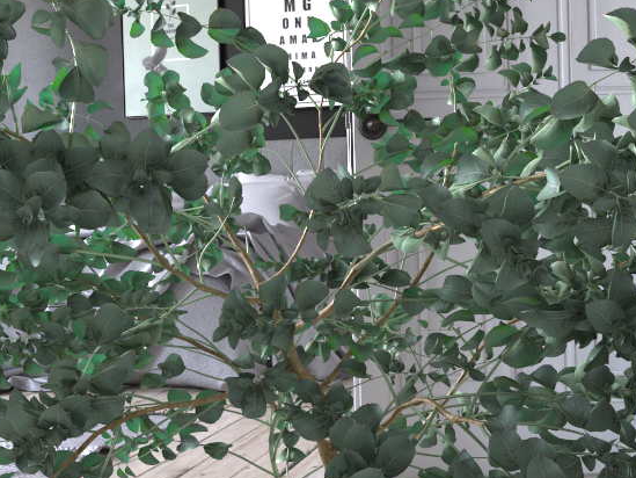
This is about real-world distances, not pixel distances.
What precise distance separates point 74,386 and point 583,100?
0.43m

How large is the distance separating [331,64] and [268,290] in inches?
7.5

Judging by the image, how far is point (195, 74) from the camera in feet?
24.8

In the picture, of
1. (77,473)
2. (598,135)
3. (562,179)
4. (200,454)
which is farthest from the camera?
(200,454)

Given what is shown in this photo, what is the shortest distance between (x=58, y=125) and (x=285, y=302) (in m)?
0.59

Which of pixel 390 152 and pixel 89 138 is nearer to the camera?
pixel 89 138

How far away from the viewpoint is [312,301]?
81 centimetres

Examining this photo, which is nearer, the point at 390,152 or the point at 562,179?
the point at 562,179

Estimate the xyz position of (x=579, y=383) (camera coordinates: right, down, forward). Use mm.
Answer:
(210, 116, 818)

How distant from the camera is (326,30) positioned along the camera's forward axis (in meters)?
1.15

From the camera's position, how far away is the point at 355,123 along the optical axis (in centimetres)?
284

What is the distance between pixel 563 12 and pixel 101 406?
2354 millimetres

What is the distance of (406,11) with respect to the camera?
3.67 ft

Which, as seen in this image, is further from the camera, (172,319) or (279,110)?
(172,319)

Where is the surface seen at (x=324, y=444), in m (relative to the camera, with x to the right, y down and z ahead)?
(0.01, 0.23, 1.14)

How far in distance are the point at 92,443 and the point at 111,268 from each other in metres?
1.46

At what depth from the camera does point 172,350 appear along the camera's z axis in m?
4.54

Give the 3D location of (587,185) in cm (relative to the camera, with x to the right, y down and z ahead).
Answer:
(18, -4, 67)

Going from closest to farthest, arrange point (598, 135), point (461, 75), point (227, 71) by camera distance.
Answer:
point (598, 135)
point (227, 71)
point (461, 75)

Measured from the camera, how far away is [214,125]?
0.80 meters

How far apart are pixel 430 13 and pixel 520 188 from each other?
0.48 meters

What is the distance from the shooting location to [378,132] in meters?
2.82

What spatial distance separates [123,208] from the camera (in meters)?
0.77
